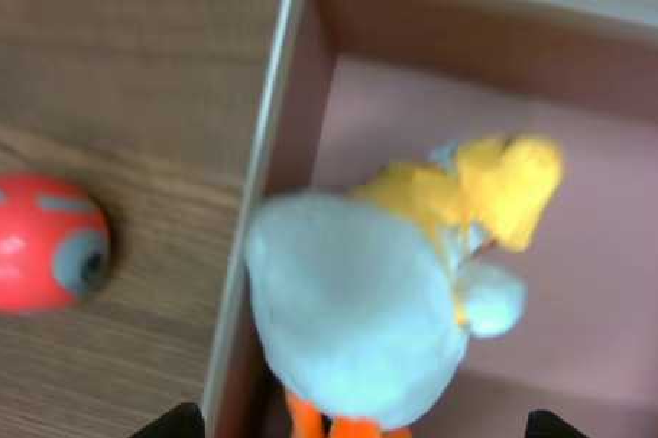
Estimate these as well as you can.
Moving the red ball at pixel (20, 255) only sideways to close the gap with the plush duck at pixel (376, 294), does it go right or left? Return JSON.
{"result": "right"}
Would an arrow drawn from the gripper pointing away from the red ball at pixel (20, 255) aim to the right or left? Return JSON.
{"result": "right"}
